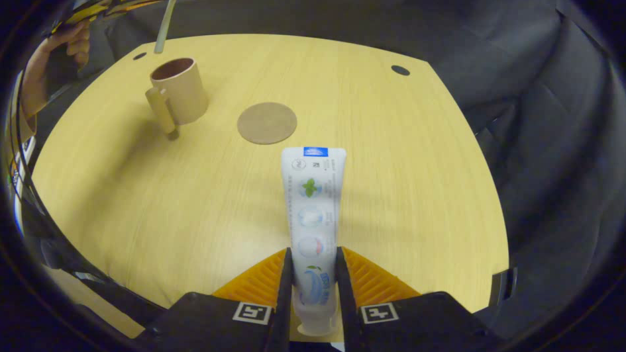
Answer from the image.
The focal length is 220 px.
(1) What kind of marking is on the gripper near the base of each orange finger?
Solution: A black and white square marker
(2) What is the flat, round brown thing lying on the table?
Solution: It looks like a coaster.
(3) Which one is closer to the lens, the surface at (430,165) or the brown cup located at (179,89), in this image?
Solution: brown cup located at (179,89)
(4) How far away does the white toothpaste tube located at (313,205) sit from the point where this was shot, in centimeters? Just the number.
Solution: 12.1
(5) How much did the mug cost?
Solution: Can't tell from the photo
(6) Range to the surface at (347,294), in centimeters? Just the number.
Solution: 8.8
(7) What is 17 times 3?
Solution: 51
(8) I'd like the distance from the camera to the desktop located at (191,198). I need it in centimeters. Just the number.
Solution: 24.0
